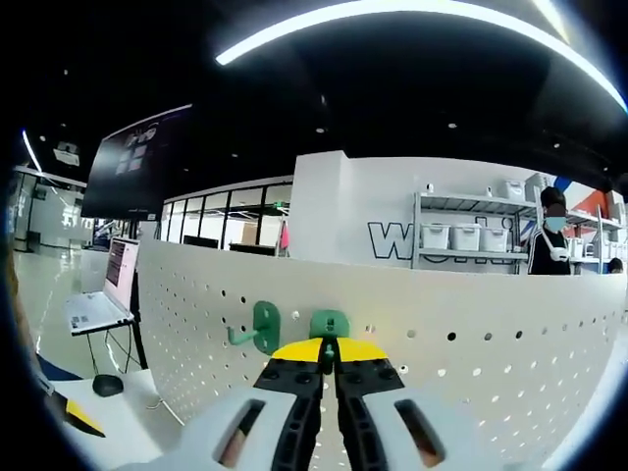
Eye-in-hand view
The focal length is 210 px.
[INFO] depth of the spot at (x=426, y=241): 1837 millimetres
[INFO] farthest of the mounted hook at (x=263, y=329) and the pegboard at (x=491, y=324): the mounted hook
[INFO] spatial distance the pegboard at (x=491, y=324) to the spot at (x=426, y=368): 49 millimetres
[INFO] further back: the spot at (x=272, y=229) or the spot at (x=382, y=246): the spot at (x=272, y=229)
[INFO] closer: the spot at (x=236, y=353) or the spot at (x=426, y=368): the spot at (x=426, y=368)
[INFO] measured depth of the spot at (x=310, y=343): 98 millimetres
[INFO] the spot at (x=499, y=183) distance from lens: 1915 millimetres
